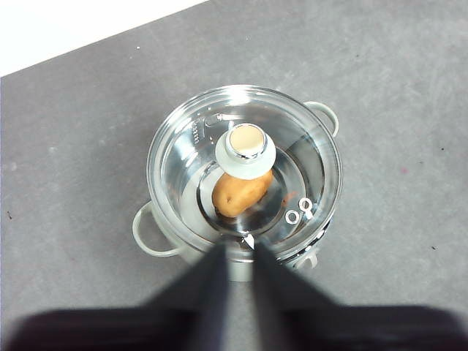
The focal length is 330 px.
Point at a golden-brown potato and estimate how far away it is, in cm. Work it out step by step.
Position in the image: (238, 195)
Edges: (212, 196), (266, 193)
Span in pixels = sqrt((266 - 212)**2 + (196 - 193)**2) = 54 px
Actual span ~ 7.2 cm
Distance from the camera = focal length * actual span / span in pixels = 330 * 7.2 / 54 = 44.0 cm
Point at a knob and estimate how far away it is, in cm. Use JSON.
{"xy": [246, 146], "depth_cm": 35.5}
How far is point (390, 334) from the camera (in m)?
0.05
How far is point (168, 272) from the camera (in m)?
0.49
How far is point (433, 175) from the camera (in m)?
0.56
